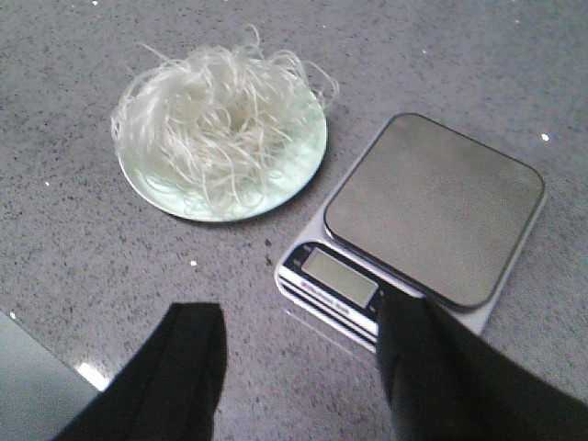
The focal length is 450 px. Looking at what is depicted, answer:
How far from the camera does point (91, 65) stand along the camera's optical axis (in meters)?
0.465

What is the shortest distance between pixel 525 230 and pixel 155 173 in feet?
0.963

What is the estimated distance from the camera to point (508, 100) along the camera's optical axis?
17.67 inches

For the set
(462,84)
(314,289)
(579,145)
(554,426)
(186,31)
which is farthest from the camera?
(186,31)

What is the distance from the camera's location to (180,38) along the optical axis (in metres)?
0.484

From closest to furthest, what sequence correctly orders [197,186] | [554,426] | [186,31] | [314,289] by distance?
[554,426] < [314,289] < [197,186] < [186,31]

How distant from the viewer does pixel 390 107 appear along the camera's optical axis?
1.445 feet

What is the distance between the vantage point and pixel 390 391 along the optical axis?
0.102 m

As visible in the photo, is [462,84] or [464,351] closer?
[464,351]

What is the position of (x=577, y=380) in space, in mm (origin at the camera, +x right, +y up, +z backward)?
(204, -122, -325)

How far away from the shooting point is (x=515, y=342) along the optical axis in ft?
1.106

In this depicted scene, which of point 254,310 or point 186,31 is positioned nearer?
point 254,310

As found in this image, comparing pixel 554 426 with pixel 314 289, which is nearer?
pixel 554 426

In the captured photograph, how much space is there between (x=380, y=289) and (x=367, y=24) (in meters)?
0.308

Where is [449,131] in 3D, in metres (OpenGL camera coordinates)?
(0.134, 0.066, -0.383)

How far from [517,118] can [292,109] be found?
219 millimetres

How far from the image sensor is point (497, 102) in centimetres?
44.7

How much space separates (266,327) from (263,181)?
12.2 centimetres

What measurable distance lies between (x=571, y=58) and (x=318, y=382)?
42.2 cm

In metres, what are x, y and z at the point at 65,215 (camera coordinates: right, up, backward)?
(-0.190, -0.005, -0.384)

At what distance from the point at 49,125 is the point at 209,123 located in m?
0.183

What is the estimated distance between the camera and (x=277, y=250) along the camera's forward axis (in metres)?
0.371

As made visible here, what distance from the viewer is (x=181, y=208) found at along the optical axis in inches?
14.78
